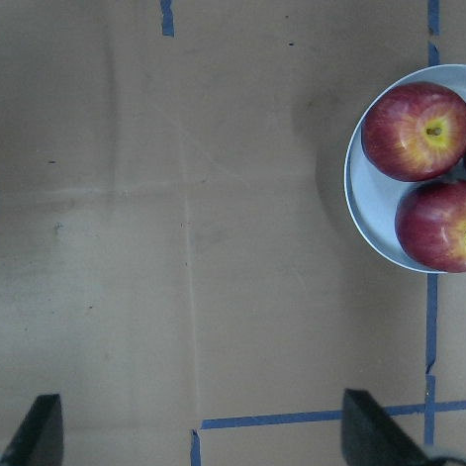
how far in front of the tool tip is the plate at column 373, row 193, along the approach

about 26.8 cm

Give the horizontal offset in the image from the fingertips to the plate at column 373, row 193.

17.6 cm to the right

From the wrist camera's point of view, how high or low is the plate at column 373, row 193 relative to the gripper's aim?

6.9 cm up

